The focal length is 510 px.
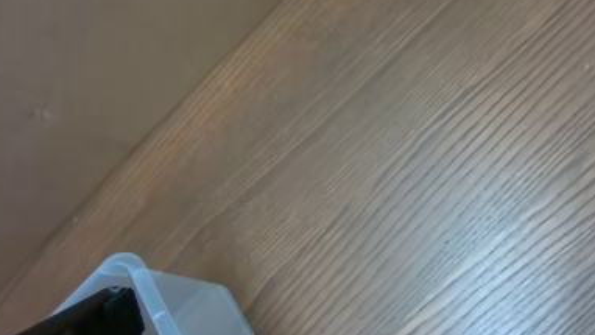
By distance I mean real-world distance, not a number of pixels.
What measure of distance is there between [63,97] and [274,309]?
0.310 m

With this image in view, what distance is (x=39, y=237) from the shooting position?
0.702m

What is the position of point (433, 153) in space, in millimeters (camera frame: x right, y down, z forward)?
(131, -13, 474)

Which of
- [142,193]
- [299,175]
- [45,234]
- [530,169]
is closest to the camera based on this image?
[530,169]

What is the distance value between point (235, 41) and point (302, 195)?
0.719 feet

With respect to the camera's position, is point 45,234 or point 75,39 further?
point 45,234

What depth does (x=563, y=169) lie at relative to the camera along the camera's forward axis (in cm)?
41.2

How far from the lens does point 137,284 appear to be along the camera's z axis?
1.422 feet

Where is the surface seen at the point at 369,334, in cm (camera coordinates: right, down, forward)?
(6.7, 15.2, 46.7)

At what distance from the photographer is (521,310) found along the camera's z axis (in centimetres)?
40.6

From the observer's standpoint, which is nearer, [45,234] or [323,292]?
[323,292]

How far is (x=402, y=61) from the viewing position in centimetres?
51.2

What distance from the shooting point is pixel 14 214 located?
0.650m

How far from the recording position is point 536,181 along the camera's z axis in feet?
1.381

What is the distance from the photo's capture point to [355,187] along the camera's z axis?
50.7cm

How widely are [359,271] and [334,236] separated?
0.044 metres

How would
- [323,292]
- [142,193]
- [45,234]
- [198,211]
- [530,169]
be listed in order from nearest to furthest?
1. [530,169]
2. [323,292]
3. [198,211]
4. [142,193]
5. [45,234]

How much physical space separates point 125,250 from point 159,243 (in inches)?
2.02

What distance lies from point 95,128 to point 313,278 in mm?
311

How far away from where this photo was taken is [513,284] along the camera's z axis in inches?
16.27

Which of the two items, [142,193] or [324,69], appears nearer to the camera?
[324,69]

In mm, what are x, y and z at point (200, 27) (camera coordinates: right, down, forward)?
(-108, -159, 582)

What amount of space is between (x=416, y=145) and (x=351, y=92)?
9.7 cm
